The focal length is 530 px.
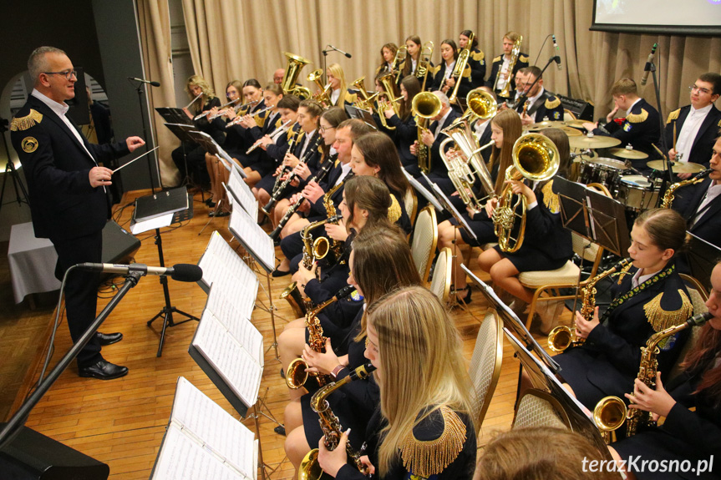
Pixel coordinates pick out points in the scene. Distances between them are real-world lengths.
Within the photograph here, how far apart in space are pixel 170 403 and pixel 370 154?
6.47ft

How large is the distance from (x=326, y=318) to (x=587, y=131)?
379cm

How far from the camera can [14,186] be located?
5.19 meters

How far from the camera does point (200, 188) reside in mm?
7410

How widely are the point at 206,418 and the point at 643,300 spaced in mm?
1880

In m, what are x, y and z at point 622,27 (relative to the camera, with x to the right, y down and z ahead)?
(3.13, -2.53, 6.37)

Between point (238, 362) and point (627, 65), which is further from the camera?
point (627, 65)

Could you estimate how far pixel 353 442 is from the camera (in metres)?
2.08

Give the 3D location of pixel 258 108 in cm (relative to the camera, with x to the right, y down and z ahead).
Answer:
(-127, -165, 666)

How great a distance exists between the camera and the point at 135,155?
718 cm

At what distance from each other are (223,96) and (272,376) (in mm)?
6095

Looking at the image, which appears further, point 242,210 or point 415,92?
point 415,92

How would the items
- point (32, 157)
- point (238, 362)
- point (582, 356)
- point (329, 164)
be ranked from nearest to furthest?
point (238, 362) < point (582, 356) < point (32, 157) < point (329, 164)

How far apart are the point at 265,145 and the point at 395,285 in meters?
3.98

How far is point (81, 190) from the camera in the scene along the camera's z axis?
3164 mm

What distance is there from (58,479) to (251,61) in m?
7.71

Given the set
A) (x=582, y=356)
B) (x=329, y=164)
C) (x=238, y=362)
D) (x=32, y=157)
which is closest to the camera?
(x=238, y=362)

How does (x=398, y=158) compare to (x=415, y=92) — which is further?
(x=415, y=92)

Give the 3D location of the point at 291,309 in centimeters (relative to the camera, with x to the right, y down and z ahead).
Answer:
(-54, 55, 420)

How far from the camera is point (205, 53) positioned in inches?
320

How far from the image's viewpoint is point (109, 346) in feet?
12.6

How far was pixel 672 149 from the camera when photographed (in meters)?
4.39

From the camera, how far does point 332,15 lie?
8.73 meters
